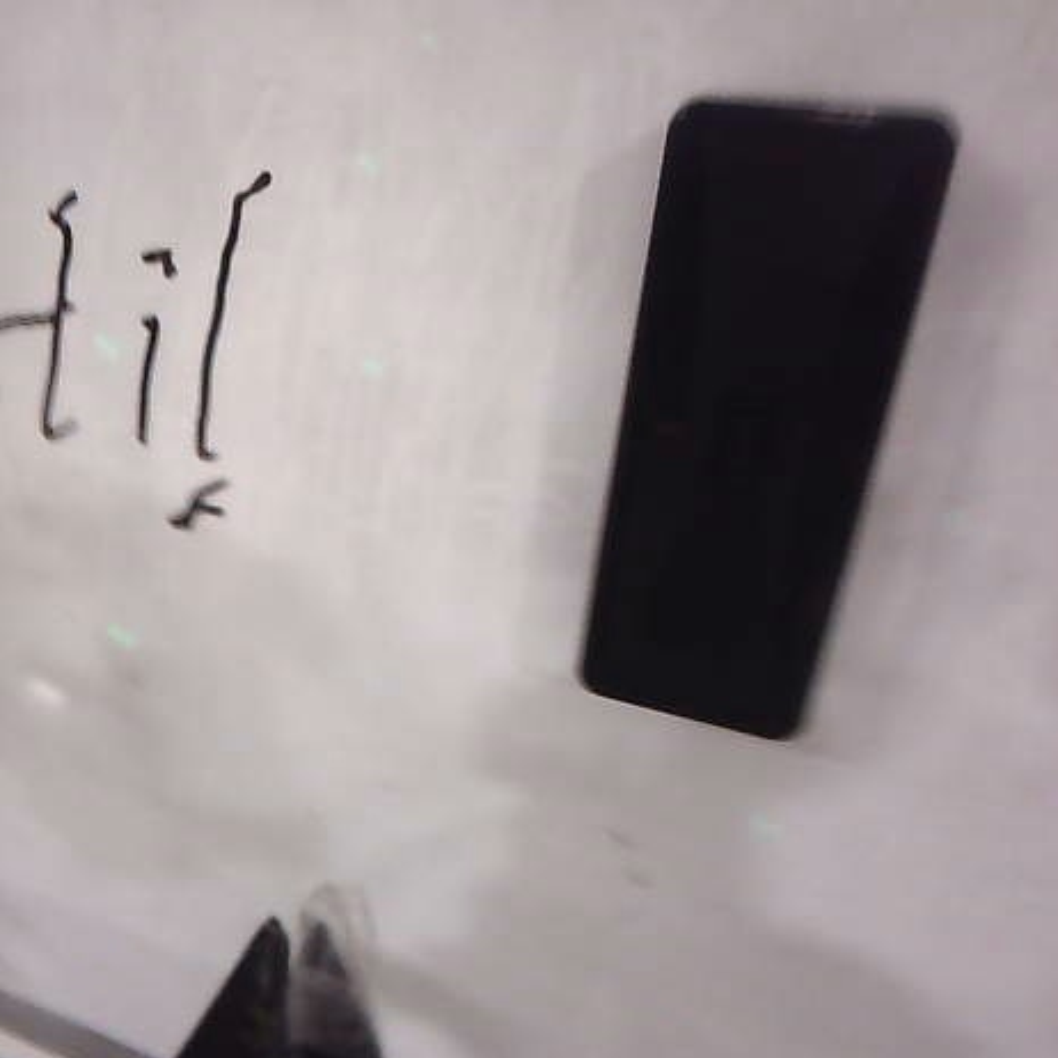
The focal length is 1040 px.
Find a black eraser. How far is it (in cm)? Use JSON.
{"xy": [768, 415], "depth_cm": 20.4}
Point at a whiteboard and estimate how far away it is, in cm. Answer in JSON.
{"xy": [385, 690], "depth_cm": 28.7}
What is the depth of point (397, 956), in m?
0.317
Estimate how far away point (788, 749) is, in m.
0.252
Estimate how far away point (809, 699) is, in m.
0.222
